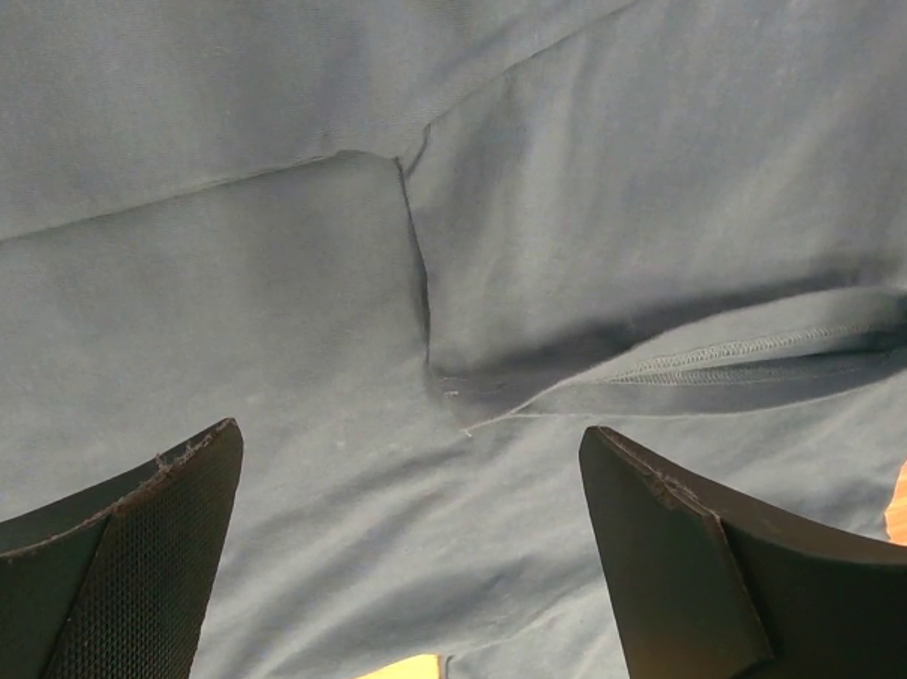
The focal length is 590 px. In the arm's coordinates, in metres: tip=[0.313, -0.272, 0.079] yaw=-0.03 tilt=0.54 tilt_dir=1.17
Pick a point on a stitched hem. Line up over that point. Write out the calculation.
Stitched hem: pixel (757, 352)
Spot straight below the gripper: (379, 351)
Gap right in the picture: about 0.157 m
Gap up in the picture: about -0.012 m
Picture right, in the arm's axes = (cos(yaw), sin(yaw)) = (cos(-0.03), sin(-0.03)) = (1.000, -0.030)
Picture up, in the arm's axes = (-sin(yaw), cos(yaw)) = (0.030, 1.000)
Move = gap right * picture right + gap up * picture up = 0.157 * (1.000, -0.030) + (-0.012) * (0.030, 1.000) = (0.157, -0.017) m
Target = tip + move = (0.313, -0.272) + (0.157, -0.017) = (0.470, -0.289) m
Length of the move = sqrt(0.157^2 + (-0.017)^2) = 0.158 m
Lined up before moving (within 0.02 m)? 0.158 >= 0.02, so no
